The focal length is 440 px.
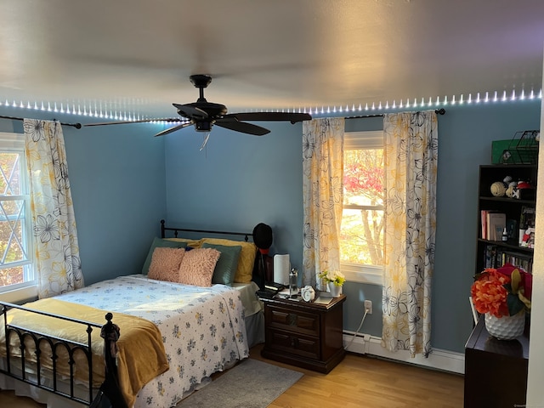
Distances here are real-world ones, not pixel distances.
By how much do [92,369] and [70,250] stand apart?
60.9 inches

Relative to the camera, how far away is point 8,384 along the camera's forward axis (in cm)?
333

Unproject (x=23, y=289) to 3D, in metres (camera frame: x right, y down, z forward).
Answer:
(-2.15, 0.74, 3.79)

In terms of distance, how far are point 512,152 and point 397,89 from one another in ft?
3.20

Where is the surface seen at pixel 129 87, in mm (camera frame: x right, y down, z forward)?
(-931, -764, 2867)

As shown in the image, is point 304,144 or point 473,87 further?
point 304,144

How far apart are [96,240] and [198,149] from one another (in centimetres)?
146

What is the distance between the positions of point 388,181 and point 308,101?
1.01 m

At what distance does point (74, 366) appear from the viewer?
287 cm

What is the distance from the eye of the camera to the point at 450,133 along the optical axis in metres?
3.62

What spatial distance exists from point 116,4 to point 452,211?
3.05 meters

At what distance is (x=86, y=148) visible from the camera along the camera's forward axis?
4.25 meters

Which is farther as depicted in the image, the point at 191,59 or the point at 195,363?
the point at 195,363

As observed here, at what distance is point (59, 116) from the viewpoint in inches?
159

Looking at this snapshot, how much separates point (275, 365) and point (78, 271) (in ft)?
6.63

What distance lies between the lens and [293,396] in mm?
3395

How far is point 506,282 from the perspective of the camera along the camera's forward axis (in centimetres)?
193

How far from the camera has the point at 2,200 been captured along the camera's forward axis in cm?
371

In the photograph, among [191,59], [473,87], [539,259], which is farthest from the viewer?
[473,87]

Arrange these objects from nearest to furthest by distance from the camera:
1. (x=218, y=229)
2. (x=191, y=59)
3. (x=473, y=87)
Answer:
(x=191, y=59) < (x=473, y=87) < (x=218, y=229)

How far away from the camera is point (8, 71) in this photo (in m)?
2.44

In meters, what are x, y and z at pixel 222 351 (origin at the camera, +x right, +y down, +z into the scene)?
(-0.43, 1.28, 3.79)

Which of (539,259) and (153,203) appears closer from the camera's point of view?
(539,259)
